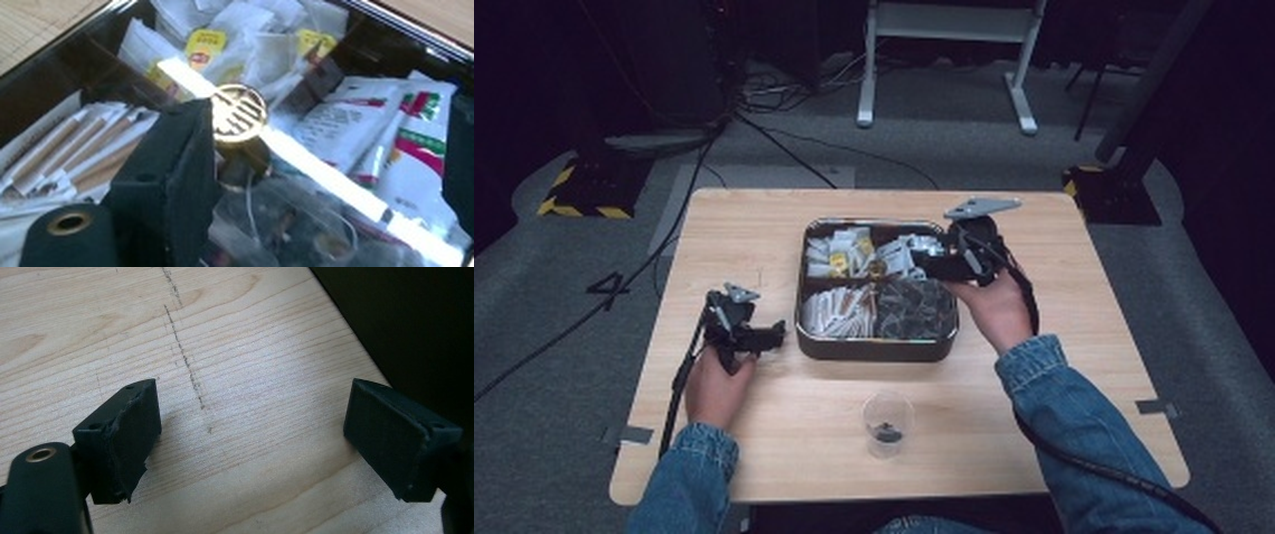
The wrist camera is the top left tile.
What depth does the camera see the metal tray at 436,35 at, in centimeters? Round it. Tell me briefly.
The metal tray at 436,35 sits 25 cm from the camera.
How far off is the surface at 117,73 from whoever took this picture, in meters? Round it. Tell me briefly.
Relative to the camera, the surface at 117,73 sits at a depth of 0.28 m.
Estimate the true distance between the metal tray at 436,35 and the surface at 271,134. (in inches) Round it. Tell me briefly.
Straight-line distance, the metal tray at 436,35 to the surface at 271,134: 4 in.
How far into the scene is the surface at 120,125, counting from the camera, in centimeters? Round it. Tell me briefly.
The surface at 120,125 appears at a camera distance of 27 cm.
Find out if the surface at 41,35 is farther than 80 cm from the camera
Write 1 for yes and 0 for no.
0
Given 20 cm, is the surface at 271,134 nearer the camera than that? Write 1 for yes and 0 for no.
0
